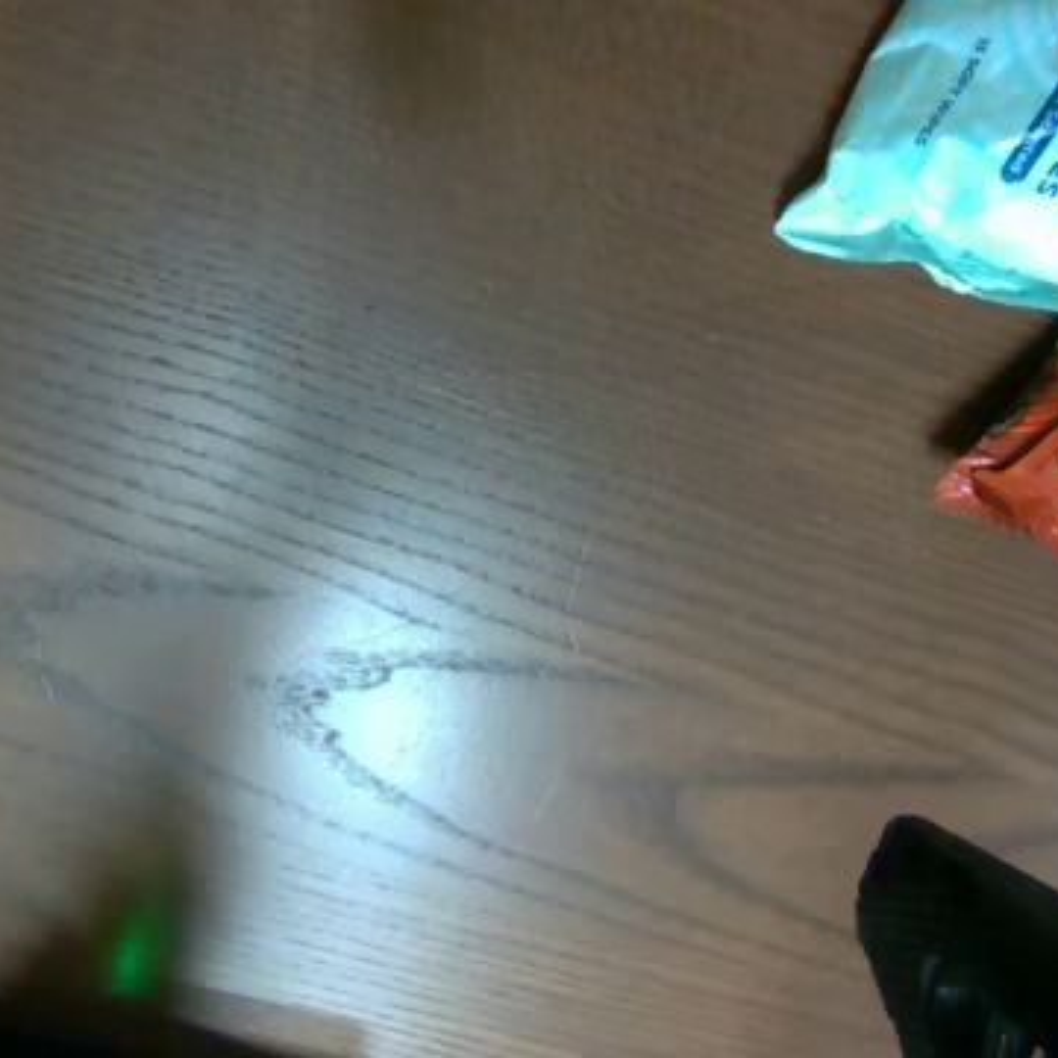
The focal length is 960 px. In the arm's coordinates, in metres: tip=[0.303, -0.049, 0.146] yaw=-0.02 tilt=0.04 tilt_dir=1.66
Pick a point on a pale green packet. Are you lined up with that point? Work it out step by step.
Pale green packet: pixel (1050, 195)
Spot straight below the gripper: (401, 408)
Offset right in the picture ≈ 0.126 m
Offset up in the picture ≈ 0.057 m
Picture right, in the arm's axes = (cos(yaw), sin(yaw)) = (cos(-0.02), sin(-0.02)) = (1.000, -0.020)
Picture up, in the arm's axes = (-sin(yaw), cos(yaw)) = (0.020, 1.000)
Move = offset right · picture right + offset up · picture up = 0.126 · (1.000, -0.020) + 0.057 · (0.020, 1.000) = (0.127, 0.054) m
New position = tip + move = (0.303, -0.049) + (0.127, 0.054) = (0.430, 0.005) m
Length of the move = √(0.127² + 0.054²) = 0.138 m
Lined up (within 0.02 m)? 0.138 ≥ 0.02, so no
